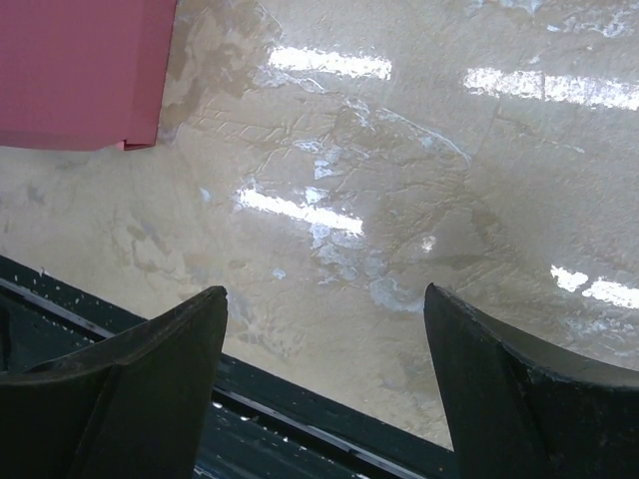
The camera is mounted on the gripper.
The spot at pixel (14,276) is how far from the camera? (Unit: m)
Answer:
About 0.366 m.
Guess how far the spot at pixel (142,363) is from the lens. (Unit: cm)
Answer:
About 8.1 cm.
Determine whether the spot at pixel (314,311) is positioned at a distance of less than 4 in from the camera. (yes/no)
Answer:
No.
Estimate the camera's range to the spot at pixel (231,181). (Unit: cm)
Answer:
About 24.0 cm.
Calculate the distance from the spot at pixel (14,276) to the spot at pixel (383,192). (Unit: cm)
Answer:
About 36.8 cm.
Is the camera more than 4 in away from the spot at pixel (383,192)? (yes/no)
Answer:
Yes.
